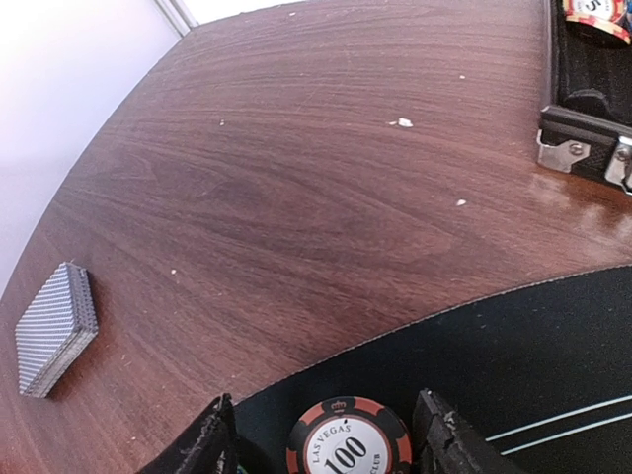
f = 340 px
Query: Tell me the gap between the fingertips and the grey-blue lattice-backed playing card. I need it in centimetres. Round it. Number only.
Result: 18
